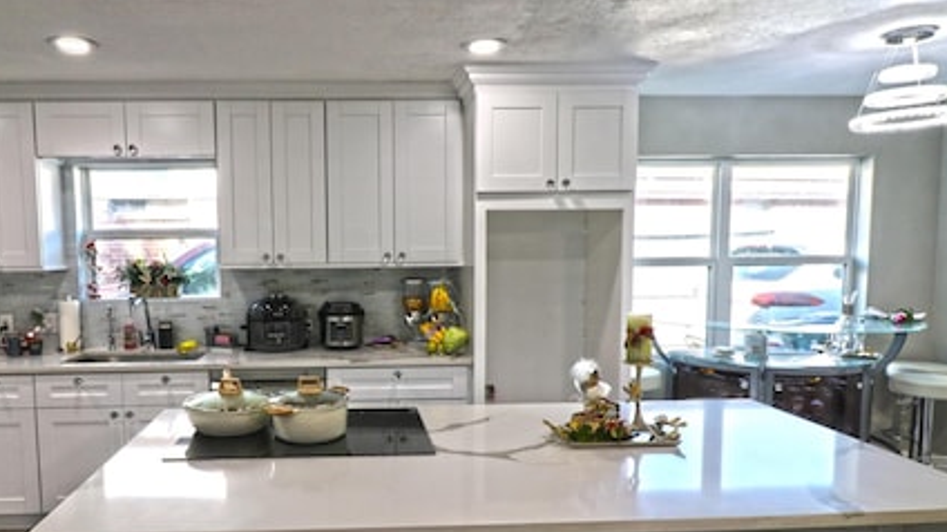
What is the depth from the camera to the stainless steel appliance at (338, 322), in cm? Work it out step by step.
Opposite edges: (341, 300), (341, 350)
Physical span parallel to the image plane ≈ 28.7 cm
Apparent span = 350 − 300 = 50 px
Focal length ≈ 680 px
Depth = focal length × physical span ÷ apparent span = 680 × 28.7 ÷ 50 = 390.3 cm
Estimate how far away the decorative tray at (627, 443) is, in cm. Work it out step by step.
Opposite edges: (550, 439), (681, 440)
Physical span parallel to the image plane ≈ 38.4 cm
Apparent span = √((681 − 550)² + (440 − 439)²) = 131 px
Depth = focal length × physical span ÷ apparent span = 680 × 38.4 ÷ 131 = 199.3 cm
